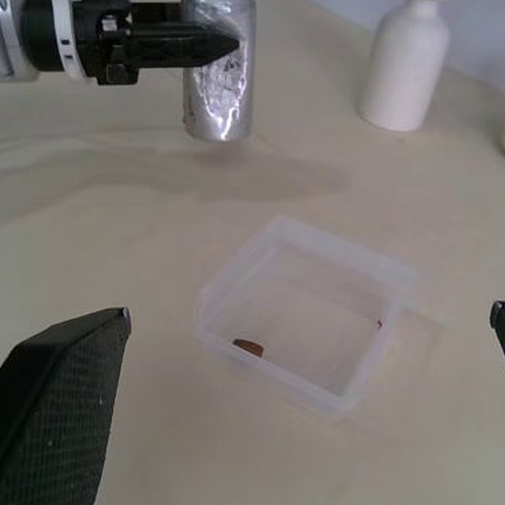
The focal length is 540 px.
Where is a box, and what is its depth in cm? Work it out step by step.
Position in the image: (307, 309)
Opposite edges: (230, 261), (385, 351)
Apparent size = sqrt((385 - 230)^2 + (351 - 261)^2) = 179 px
Real size ≈ 11.8 cm
Depth = focal length * real size / apparent size = 540 * 11.8 / 179 = 35.6 cm
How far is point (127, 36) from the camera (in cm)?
34.1
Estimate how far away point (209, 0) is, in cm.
35.8
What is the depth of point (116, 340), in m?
0.095
